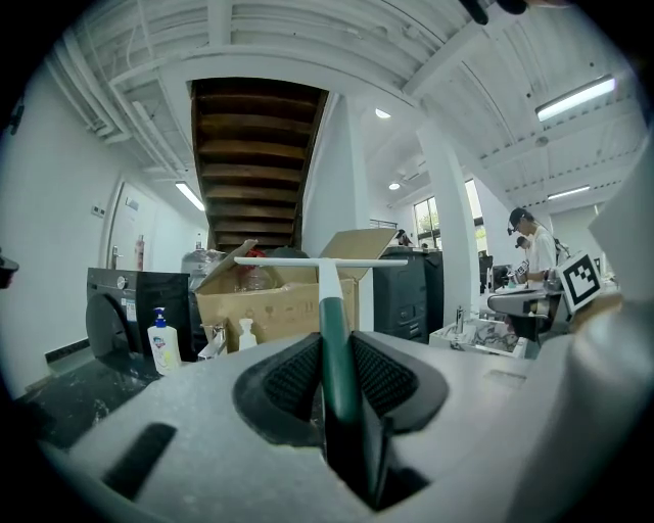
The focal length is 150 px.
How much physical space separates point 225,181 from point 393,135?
4.491 metres

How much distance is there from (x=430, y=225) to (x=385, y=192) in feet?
7.494

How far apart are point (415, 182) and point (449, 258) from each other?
568.8 cm

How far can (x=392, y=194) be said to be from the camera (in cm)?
595.0

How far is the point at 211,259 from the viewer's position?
131.5 centimetres

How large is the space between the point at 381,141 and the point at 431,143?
3602 millimetres

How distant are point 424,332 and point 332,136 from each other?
6.306ft

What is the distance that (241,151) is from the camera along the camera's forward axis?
1.253m

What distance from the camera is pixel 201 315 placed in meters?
0.379

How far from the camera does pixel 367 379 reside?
2.96 inches

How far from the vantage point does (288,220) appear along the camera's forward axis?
2137 millimetres

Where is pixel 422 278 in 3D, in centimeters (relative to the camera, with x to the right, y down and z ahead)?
(74.0, 15.5, 113.9)

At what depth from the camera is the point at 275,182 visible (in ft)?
5.517

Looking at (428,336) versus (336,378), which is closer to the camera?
(336,378)

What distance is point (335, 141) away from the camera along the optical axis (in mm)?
1158

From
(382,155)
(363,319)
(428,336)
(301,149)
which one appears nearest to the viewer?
(363,319)

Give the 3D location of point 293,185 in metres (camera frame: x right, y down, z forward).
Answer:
(-0.459, -0.917, 1.779)

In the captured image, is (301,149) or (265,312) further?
(301,149)

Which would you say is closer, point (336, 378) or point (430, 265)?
point (336, 378)

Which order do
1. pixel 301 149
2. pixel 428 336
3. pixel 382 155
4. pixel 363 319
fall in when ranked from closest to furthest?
1. pixel 363 319
2. pixel 428 336
3. pixel 301 149
4. pixel 382 155

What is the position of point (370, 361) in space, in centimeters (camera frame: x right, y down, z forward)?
(2.2, 5.7, 7.5)

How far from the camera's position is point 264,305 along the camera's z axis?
0.428 metres

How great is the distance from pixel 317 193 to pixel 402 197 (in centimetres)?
584.2
